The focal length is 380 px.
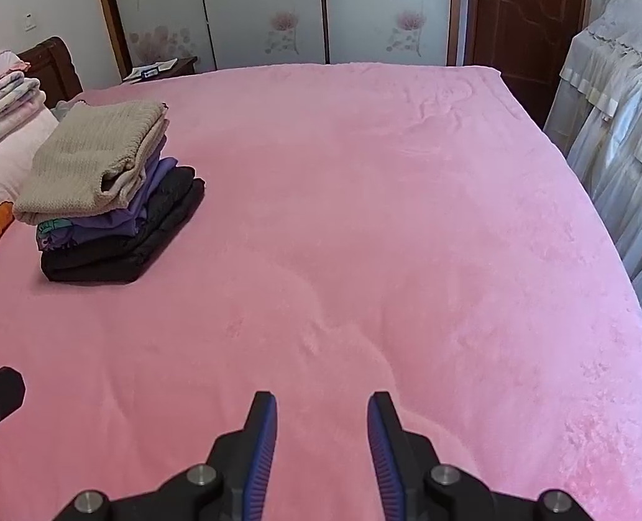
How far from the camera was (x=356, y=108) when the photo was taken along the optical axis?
1074 millimetres

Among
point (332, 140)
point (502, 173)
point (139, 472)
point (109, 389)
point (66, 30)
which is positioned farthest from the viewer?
point (66, 30)

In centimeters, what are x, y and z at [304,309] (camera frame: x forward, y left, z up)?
(55.3, 2.4, -7.2)

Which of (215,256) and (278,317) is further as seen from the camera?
(215,256)

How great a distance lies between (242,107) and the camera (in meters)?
1.160

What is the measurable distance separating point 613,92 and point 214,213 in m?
1.492

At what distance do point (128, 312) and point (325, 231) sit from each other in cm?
36.8

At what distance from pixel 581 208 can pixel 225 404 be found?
77.8 cm

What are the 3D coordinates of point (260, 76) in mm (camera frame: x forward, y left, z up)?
(1398, 242, 747)

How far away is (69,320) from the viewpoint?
573mm

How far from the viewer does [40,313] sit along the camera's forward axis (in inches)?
23.14

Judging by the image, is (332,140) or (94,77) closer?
(332,140)

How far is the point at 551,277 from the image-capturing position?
55.5 centimetres

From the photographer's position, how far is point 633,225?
3.225 ft

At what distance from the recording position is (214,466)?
82 mm

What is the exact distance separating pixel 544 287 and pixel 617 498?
35.0 centimetres

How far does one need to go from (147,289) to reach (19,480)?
39.5cm

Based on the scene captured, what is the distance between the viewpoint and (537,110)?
2567 millimetres

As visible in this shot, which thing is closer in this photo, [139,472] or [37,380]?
[139,472]

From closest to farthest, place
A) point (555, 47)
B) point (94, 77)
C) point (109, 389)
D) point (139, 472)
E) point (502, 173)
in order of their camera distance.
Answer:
point (139, 472) → point (109, 389) → point (502, 173) → point (94, 77) → point (555, 47)

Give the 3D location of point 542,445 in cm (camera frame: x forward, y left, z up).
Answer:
(37.4, -27.8, -22.2)

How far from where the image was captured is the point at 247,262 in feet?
2.072

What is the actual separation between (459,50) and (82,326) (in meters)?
2.355
